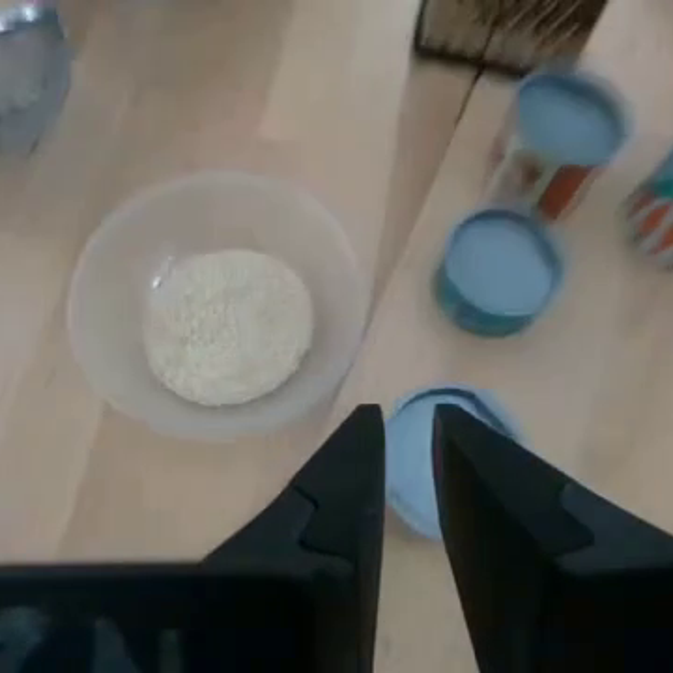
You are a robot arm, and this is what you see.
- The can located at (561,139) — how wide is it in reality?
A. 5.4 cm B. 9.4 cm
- A.
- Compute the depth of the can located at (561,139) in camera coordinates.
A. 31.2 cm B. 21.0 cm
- A.
